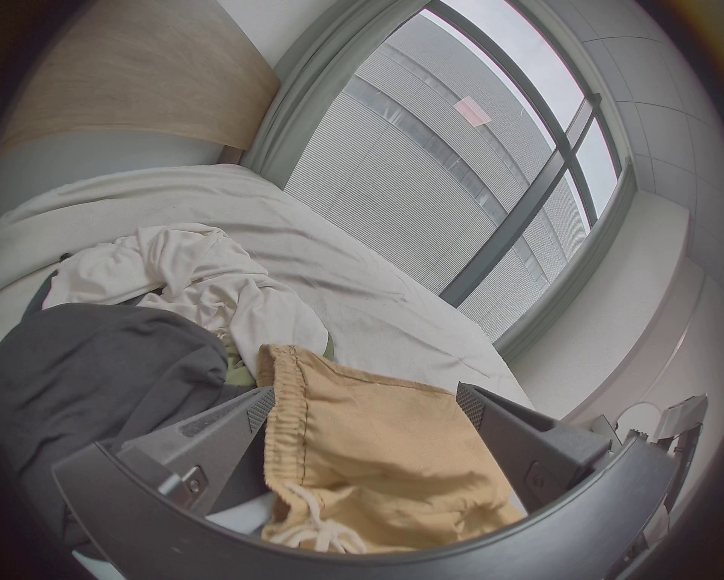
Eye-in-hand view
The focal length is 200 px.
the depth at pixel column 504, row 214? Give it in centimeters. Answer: 114 centimeters
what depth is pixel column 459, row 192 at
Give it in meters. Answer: 1.06 meters
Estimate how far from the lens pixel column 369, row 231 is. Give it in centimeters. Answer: 114 centimeters
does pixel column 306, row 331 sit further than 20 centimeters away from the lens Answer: Yes
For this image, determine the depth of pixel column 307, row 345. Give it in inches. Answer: 9 inches
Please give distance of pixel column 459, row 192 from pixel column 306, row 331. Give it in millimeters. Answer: 1247 millimeters
